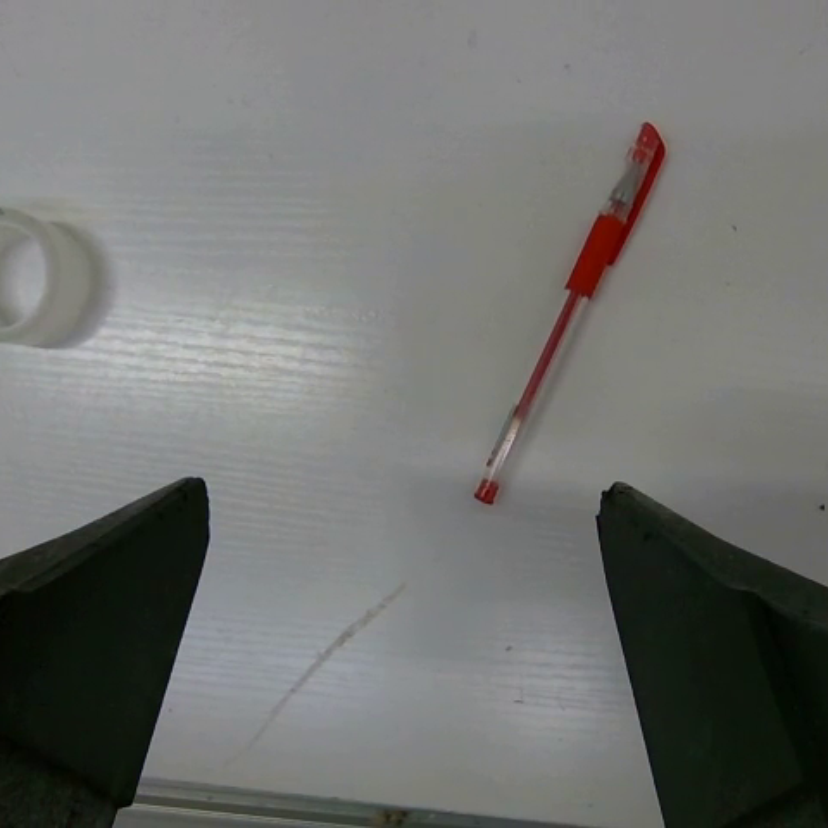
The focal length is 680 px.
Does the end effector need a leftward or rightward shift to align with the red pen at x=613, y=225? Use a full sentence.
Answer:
To center on the red pen, the arm must translate right.
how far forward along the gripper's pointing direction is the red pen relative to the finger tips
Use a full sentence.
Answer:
Along the gripper's pointing direction, the red pen lies ahead of the fingertips by 5 inches.
